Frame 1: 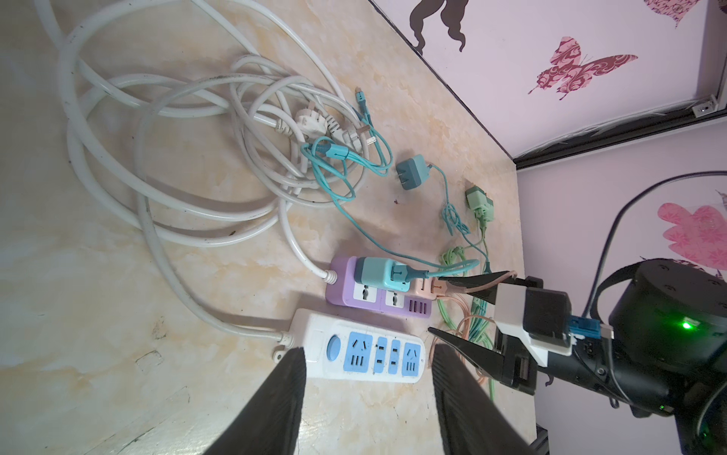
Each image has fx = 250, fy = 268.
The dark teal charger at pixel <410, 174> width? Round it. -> 4 cm
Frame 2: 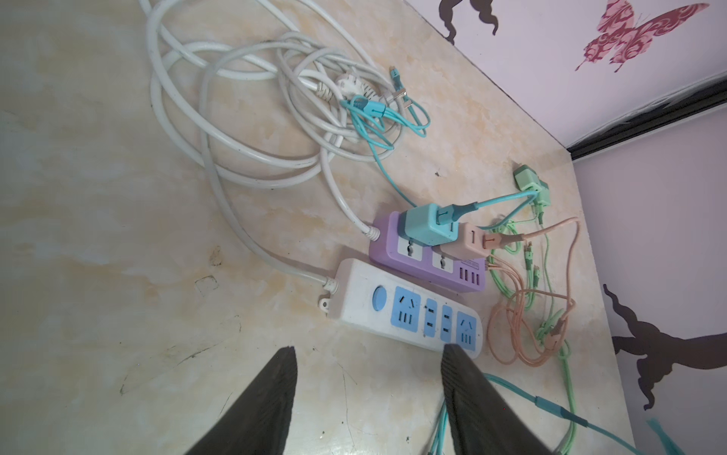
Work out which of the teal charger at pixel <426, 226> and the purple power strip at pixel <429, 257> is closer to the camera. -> the teal charger
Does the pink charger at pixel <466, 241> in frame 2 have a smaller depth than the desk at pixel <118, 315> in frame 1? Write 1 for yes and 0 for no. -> 0
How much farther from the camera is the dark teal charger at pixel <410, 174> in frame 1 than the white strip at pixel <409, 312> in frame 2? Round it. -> 13 cm
